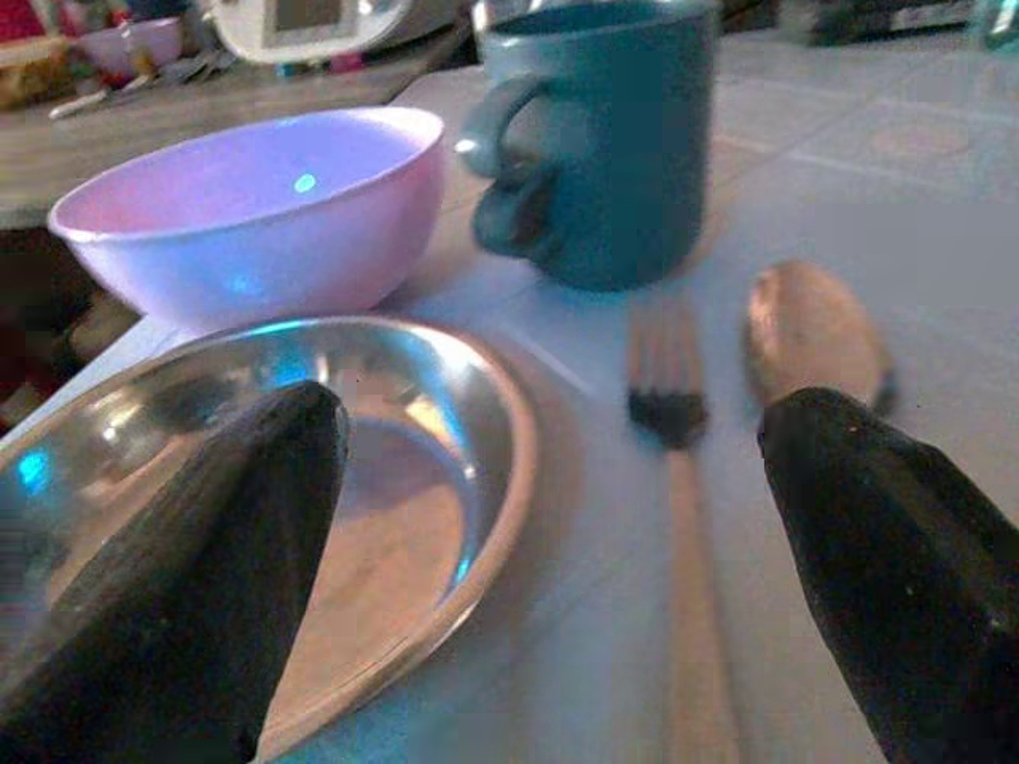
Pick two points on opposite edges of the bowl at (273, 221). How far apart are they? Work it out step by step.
Physical size: about 12.1 cm
Edge pixels: (74, 250), (440, 197)
Size in pixels = sqrt((440 - 74)^2 + (250 - 197)^2) = 370 px
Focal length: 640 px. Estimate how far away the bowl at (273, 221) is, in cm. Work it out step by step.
Depth = focal length * physical size / size in pixels = 640 * 12.1 / 370 = 20.9 cm
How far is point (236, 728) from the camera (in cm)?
6.6
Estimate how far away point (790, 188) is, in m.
0.309
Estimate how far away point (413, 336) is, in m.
0.185
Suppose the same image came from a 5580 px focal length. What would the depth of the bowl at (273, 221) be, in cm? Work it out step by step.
Depth = focal length * physical size / size in pixels = 5580 * 12.1 / 370 = 182.5 cm
